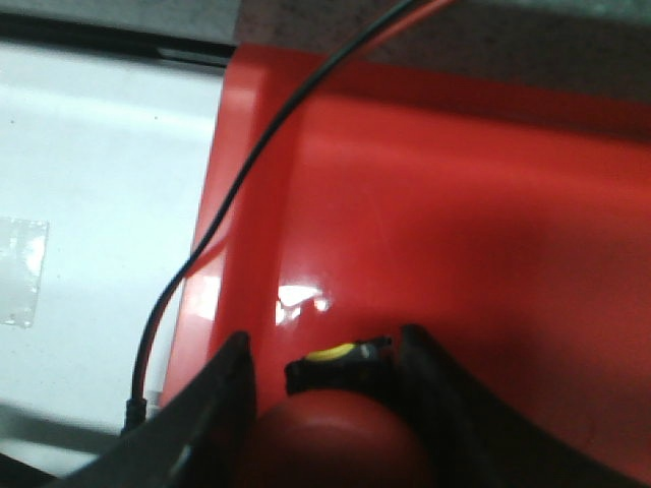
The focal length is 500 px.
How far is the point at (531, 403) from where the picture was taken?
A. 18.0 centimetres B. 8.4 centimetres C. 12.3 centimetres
A
